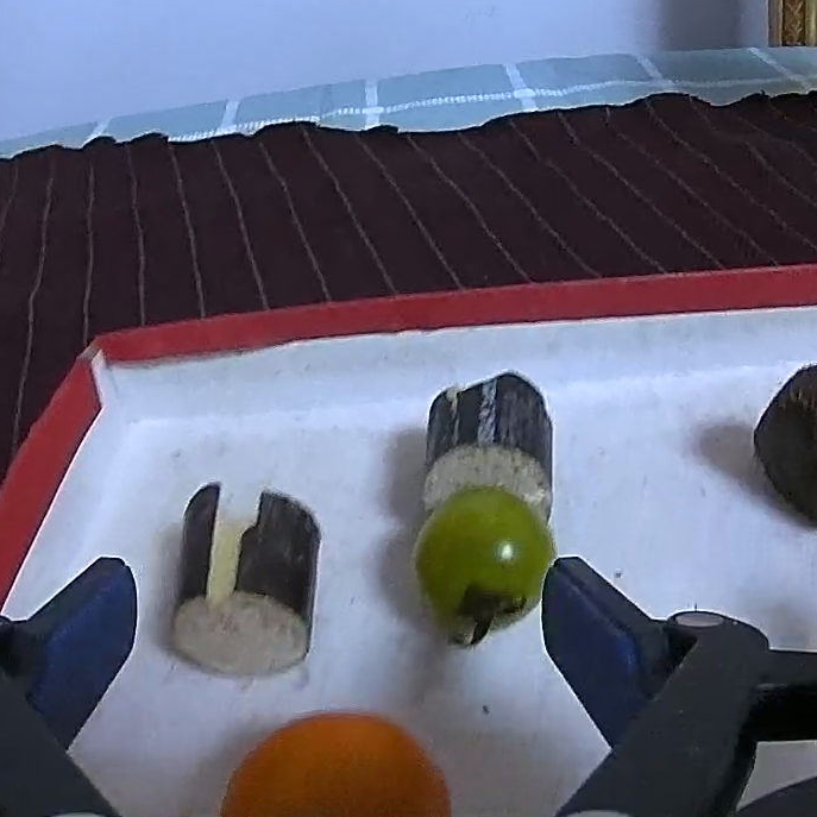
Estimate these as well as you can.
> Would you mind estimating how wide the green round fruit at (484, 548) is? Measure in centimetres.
3.2 cm.
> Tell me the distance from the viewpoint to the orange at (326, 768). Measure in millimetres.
145 mm.
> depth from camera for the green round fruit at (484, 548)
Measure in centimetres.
19.0 cm.
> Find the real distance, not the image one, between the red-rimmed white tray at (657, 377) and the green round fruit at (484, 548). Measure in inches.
4.1 in.
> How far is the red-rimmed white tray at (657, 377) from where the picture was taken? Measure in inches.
10.3 in.
